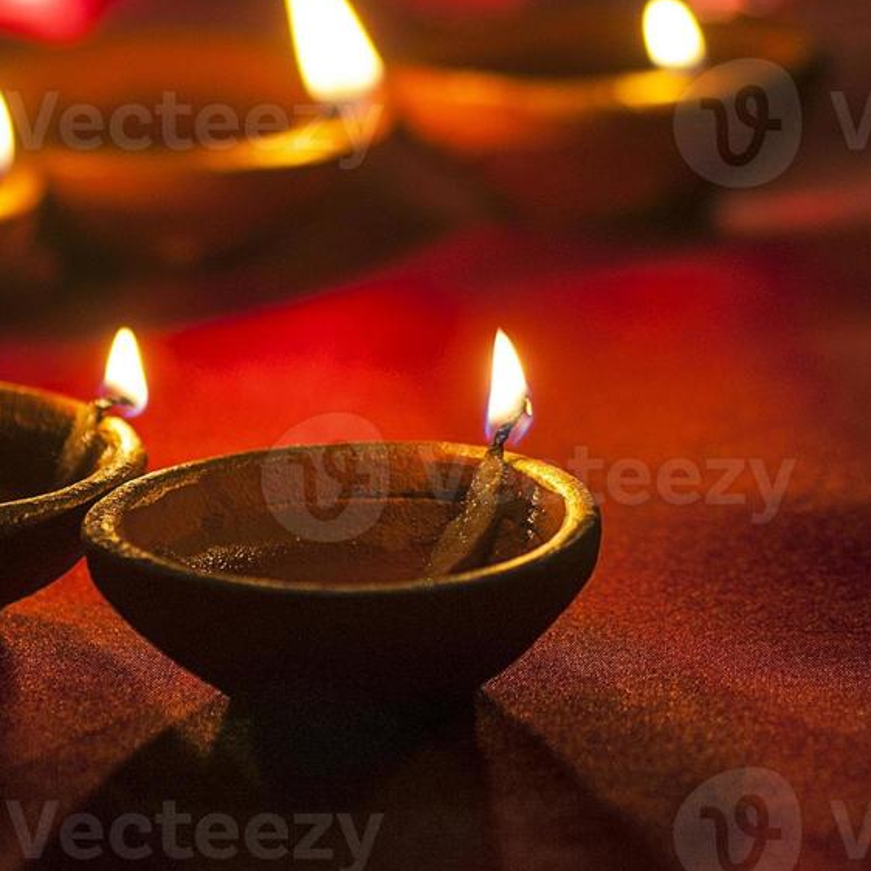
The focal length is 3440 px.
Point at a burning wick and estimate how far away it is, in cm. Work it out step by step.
Pixel: (490, 470)
Opposite edges: (454, 571), (515, 344)
Span in pixels = √((515 − 454)² + (571 − 344)²) = 235 px
True span ≈ 3.2 cm
Distance = focal length × true span ÷ span in pixels = 3440 × 3.2 ÷ 235 = 46.8 cm
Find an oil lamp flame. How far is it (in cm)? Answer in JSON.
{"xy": [326, 33], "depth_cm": 64.8}
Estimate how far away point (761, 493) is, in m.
0.53
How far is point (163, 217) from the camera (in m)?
0.62
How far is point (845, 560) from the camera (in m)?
0.51
